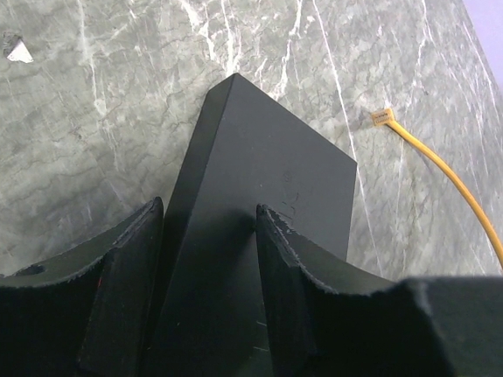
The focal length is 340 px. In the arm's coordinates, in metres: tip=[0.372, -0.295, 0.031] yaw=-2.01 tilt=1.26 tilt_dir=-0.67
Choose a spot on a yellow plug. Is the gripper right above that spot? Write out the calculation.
Yellow plug: at (383, 116)
Going straight down, the gripper lands at: (208, 209)
Offset right in the image ≈ 0.177 m
Offset up in the image ≈ 0.102 m
Image right, in the arm's axes = (cos(yaw), sin(yaw)) = (cos(-2.01), sin(-2.01)) = (-0.425, -0.905)
Image up, in the arm's axes = (-sin(yaw), cos(yaw)) = (0.905, -0.425)
Move = offset right · image right + offset up · image up = 0.177 · (-0.425, -0.905) + 0.102 · (0.905, -0.425) = (0.017, -0.204) m
Goal = tip + move = (0.372, -0.295) + (0.017, -0.204) = (0.389, -0.499) m
Distance to move = √(0.017² + (-0.204)²) = 0.205 m
Lined up (within 0.02 m)? 0.205 ≥ 0.02, so no
